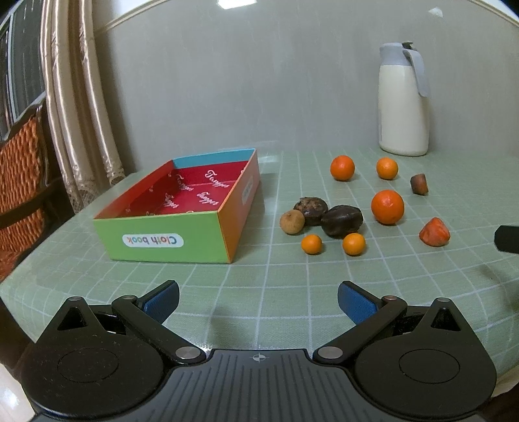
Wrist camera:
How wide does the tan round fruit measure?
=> 0.027 m
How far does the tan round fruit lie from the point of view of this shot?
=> 0.250 m
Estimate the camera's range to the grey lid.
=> 0.361 m
